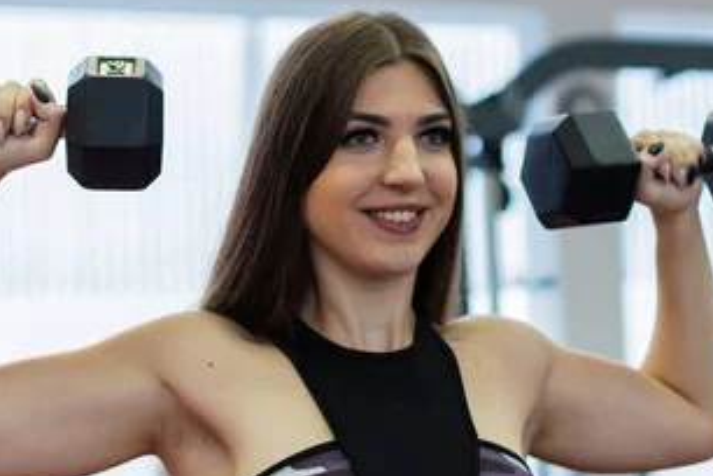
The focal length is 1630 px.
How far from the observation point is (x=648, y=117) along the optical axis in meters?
6.34

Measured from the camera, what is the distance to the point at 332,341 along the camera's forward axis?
1.51 metres

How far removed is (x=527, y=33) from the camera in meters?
6.03

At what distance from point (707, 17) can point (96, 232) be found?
2.43 metres

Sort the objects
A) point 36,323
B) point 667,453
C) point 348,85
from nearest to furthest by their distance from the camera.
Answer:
point 348,85
point 667,453
point 36,323

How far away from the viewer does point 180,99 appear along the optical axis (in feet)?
18.6

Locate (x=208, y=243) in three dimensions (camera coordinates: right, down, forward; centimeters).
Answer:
(-52, 2, 573)

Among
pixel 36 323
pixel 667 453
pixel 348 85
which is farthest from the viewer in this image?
pixel 36 323

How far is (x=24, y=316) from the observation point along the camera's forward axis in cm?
543

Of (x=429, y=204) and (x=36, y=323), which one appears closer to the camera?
(x=429, y=204)

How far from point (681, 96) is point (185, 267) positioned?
6.86ft

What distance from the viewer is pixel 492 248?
14.4 feet

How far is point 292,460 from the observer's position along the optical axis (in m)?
1.40

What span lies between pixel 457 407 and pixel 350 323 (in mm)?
127

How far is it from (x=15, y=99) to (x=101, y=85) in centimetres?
8

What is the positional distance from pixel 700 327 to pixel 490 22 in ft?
14.4

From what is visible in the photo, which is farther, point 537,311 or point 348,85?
point 537,311

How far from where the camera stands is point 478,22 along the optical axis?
6.01 meters

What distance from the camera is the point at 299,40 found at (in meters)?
1.51

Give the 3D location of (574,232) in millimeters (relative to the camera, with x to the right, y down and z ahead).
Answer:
(803, -21, 5980)

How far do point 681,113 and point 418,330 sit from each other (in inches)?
195

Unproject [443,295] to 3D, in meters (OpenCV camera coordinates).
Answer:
(0.09, 0.06, 1.65)

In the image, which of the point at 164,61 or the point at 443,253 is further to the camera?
the point at 164,61
